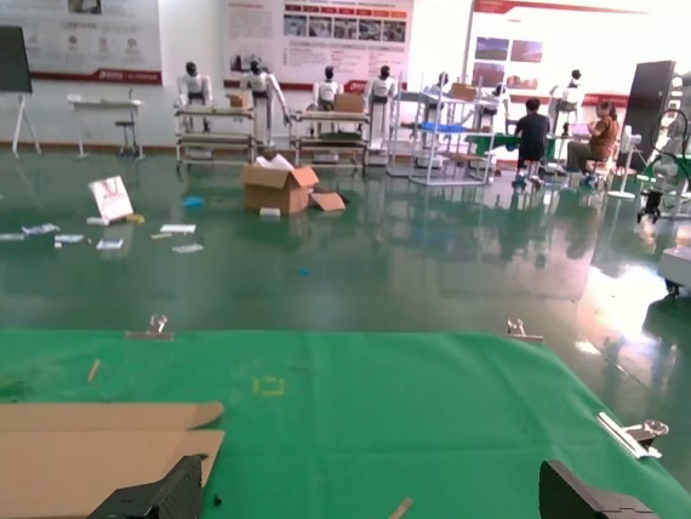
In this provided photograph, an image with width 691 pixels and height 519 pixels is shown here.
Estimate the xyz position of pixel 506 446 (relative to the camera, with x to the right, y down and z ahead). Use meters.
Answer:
(0.182, 0.212, 0.532)

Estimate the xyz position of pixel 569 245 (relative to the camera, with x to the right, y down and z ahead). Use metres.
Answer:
(1.981, -0.123, 4.207)

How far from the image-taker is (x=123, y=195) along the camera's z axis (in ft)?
13.11

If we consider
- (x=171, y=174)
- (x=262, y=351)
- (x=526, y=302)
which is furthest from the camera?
(x=171, y=174)

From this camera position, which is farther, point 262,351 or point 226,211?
point 226,211

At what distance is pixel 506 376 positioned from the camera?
0.67 metres

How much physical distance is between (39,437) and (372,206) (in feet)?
15.70

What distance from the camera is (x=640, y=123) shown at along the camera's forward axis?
613.1 cm

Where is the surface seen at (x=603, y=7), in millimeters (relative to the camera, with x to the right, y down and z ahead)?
(3396, -3318, 6272)

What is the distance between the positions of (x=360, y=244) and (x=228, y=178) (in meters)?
2.63

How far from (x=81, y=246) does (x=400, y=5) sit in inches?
196.84

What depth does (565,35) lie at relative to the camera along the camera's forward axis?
6.29 meters

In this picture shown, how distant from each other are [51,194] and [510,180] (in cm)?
600.5

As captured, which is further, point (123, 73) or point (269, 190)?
point (123, 73)

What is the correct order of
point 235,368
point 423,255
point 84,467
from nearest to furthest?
point 84,467 → point 235,368 → point 423,255

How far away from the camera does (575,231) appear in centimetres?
463.5

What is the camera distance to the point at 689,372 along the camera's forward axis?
2.28m

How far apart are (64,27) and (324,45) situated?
3.32 meters

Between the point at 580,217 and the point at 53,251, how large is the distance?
5.00 meters

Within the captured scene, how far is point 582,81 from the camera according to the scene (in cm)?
654.8

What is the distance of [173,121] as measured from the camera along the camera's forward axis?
661.9 centimetres

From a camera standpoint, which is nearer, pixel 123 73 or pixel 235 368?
pixel 235 368

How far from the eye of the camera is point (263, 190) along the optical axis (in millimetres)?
4378
